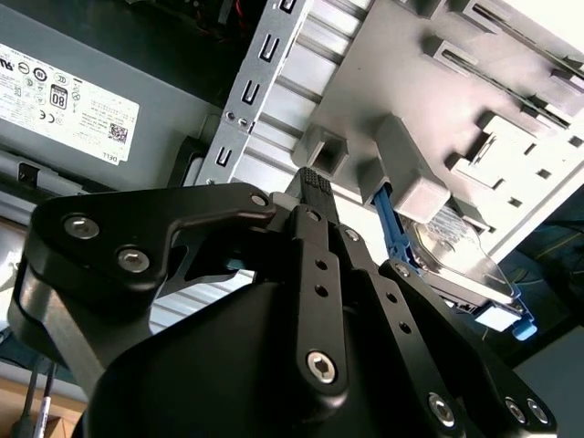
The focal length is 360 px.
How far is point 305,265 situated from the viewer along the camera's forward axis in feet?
0.296

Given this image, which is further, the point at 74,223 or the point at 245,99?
the point at 245,99

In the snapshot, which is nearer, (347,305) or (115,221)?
(115,221)

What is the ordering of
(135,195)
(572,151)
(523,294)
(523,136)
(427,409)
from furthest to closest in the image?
(523,294) → (572,151) → (523,136) → (135,195) → (427,409)

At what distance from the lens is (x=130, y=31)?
22.6 centimetres

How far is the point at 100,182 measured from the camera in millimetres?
223

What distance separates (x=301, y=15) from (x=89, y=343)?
0.150m

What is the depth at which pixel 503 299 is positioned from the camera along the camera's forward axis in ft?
0.880

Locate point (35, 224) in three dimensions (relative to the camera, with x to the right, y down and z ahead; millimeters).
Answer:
(-48, 1, 68)

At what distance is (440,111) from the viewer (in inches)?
13.33

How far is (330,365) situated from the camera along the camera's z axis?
66 millimetres

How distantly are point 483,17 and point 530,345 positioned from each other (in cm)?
192.4

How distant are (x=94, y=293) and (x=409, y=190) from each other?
201mm

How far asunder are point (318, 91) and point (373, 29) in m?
0.070

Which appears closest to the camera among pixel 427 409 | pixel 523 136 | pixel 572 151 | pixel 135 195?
pixel 427 409

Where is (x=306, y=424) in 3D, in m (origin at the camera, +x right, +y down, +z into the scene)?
(0.003, 0.035, 0.060)

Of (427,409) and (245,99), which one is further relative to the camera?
(245,99)

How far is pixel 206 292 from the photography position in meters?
0.486

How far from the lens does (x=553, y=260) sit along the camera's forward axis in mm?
1421

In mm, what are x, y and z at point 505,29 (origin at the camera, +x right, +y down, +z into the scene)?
(177, -155, 295)

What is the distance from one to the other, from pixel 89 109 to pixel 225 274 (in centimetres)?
14.9

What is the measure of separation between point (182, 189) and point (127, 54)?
13.8 cm

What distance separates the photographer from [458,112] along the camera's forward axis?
1.109 feet
